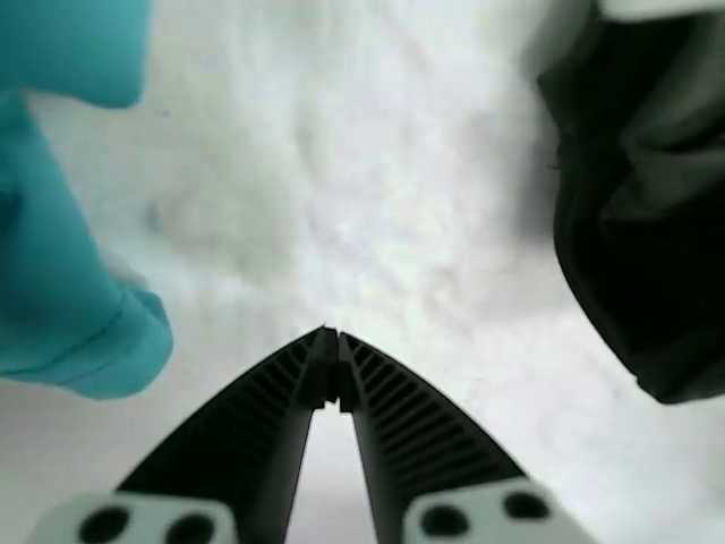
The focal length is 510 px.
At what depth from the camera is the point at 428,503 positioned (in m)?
0.074

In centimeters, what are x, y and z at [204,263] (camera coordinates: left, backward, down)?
(3.9, -12.7, -0.2)

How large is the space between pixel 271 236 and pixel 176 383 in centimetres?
6.4

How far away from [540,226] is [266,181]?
0.068m

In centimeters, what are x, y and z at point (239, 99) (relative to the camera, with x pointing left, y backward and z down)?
(2.4, -10.1, -3.4)

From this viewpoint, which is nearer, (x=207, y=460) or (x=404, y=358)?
(x=207, y=460)

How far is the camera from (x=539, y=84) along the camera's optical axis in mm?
105

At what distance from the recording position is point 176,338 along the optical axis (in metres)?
0.143

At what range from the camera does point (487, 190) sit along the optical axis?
121 millimetres

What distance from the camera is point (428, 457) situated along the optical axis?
0.088 metres

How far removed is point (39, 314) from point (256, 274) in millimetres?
48

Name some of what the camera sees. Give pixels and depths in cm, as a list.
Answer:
- teal shirt (56,226): 9.5 cm

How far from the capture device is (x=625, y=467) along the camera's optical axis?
0.705 feet

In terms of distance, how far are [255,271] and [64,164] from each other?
47 millimetres

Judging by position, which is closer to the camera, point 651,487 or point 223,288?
point 223,288

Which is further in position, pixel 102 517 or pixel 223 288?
pixel 223 288

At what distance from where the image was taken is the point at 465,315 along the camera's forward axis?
147mm

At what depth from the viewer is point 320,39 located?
0.095 meters
